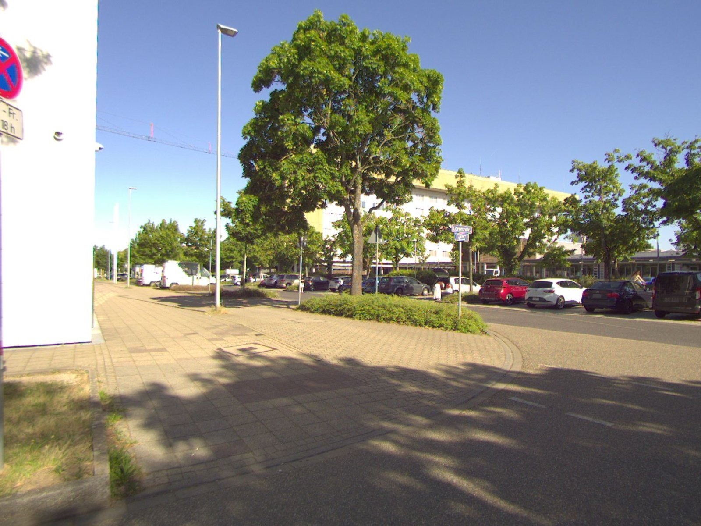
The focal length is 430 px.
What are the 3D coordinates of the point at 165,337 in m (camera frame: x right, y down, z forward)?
(-3.61, 1.40, 8.36)

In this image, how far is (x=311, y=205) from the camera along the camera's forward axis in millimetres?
16696

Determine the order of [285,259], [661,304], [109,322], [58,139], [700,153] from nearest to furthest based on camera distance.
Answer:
1. [58,139]
2. [109,322]
3. [661,304]
4. [700,153]
5. [285,259]

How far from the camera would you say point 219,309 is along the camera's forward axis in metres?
13.9

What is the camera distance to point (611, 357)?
7.75 metres

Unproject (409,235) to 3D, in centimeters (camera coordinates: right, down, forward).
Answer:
(614, -277, 4534)

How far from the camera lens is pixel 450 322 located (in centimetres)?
1164

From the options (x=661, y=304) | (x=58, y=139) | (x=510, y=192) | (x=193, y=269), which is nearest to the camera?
(x=58, y=139)

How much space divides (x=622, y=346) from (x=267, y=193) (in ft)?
36.1

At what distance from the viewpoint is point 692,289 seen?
1607 centimetres

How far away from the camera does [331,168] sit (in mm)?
13161

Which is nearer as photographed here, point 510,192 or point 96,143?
point 96,143

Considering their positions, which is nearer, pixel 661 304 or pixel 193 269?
pixel 661 304

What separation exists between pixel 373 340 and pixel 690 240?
42664mm

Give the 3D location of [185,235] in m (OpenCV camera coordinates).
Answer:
(-14.49, -2.31, 37.76)

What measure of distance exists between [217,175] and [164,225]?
46467 mm

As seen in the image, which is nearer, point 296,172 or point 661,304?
point 296,172

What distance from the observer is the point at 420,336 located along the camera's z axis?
9496 mm

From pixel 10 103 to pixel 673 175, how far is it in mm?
26420

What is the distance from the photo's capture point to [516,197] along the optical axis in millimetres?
34218

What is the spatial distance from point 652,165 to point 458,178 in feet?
35.7

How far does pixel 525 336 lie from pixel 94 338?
9.37 m

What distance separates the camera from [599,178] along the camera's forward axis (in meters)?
30.5
